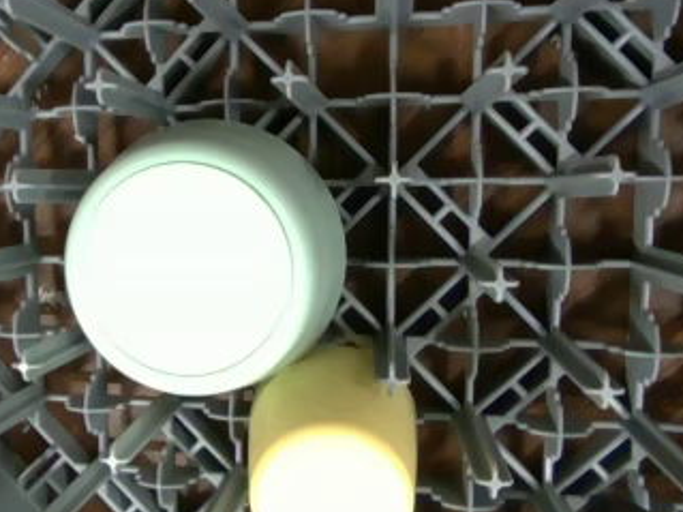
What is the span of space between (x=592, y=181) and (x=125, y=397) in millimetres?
242

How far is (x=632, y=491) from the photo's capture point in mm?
337

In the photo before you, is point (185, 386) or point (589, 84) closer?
point (185, 386)

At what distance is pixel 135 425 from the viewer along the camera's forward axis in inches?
12.10

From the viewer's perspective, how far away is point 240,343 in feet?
0.851

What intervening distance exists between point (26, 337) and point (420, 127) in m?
0.226

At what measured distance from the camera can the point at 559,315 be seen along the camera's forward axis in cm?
33.5

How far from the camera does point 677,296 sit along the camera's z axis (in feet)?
1.126

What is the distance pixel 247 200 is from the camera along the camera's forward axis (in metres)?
0.252

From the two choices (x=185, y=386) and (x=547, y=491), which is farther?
(x=547, y=491)

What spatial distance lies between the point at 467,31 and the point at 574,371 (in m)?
0.160

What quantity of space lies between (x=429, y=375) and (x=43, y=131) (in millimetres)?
231

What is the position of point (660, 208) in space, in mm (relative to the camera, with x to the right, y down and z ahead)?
(137, -20, 324)

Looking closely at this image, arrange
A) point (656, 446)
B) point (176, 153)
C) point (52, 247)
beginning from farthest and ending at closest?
1. point (52, 247)
2. point (656, 446)
3. point (176, 153)

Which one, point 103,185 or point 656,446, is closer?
point 103,185

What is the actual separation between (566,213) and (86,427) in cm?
26.6

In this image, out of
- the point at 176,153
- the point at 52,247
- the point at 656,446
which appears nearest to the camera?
the point at 176,153

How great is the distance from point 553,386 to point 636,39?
158 millimetres

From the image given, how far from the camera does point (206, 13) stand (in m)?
0.294

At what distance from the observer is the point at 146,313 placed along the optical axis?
258 mm

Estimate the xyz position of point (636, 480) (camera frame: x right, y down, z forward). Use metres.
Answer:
(0.134, 0.103, 0.336)

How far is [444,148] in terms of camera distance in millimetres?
335

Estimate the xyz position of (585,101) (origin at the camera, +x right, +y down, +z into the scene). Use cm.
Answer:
(10.8, -6.9, 33.1)
